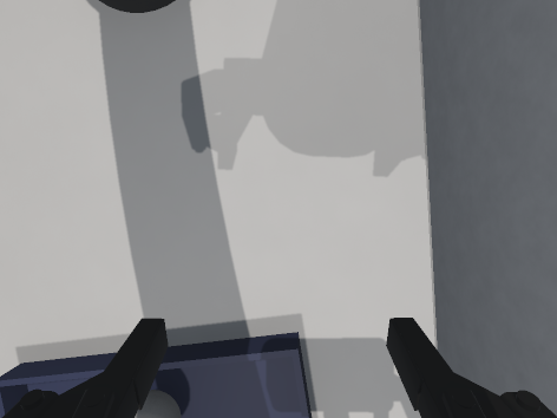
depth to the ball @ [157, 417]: 18 cm
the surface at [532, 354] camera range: 63 cm
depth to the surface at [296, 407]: 21 cm
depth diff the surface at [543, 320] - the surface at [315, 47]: 40 cm
